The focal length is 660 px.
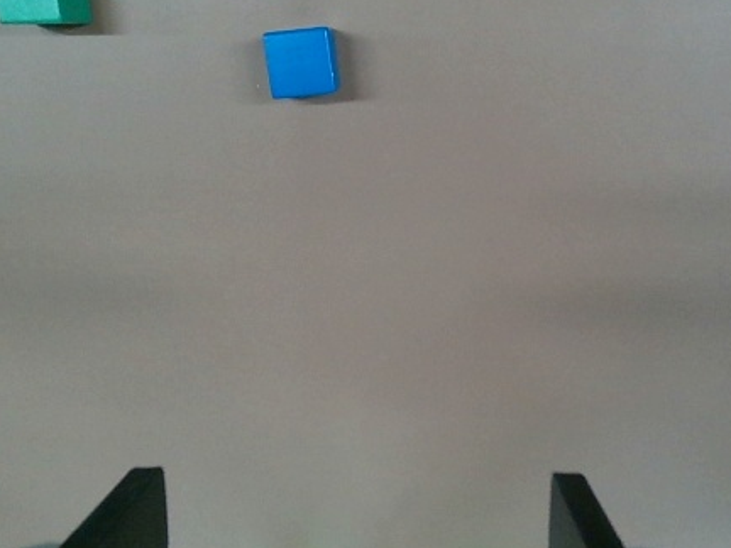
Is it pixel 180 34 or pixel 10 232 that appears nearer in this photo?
pixel 180 34

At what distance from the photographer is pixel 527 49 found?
1.722 feet

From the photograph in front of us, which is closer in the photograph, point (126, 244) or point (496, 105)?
point (496, 105)

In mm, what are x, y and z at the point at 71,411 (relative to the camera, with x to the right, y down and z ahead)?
(-291, 137, 675)

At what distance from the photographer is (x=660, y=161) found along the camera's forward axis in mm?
546

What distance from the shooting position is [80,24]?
1.764ft

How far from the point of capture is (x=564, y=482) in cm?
14.3

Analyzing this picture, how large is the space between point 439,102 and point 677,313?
295mm

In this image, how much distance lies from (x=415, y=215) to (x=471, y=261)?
66 millimetres

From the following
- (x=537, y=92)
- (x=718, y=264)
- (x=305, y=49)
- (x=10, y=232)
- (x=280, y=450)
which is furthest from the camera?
(x=280, y=450)

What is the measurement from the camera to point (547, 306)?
1.967ft

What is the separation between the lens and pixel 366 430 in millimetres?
658

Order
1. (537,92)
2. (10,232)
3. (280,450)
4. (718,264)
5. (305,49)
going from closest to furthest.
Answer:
(305,49)
(537,92)
(718,264)
(10,232)
(280,450)

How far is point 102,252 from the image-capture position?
614 mm

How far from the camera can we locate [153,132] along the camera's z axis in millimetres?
572

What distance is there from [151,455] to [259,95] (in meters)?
0.38

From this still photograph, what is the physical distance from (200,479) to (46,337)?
0.21m

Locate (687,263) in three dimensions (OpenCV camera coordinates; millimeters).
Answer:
(292, -10, 574)

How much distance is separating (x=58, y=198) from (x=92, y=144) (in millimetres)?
61

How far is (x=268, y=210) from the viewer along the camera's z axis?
589 millimetres

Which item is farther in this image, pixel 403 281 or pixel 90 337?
pixel 90 337

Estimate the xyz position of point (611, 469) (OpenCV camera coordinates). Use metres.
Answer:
(0.250, 0.198, 0.653)

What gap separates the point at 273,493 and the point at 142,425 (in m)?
0.15
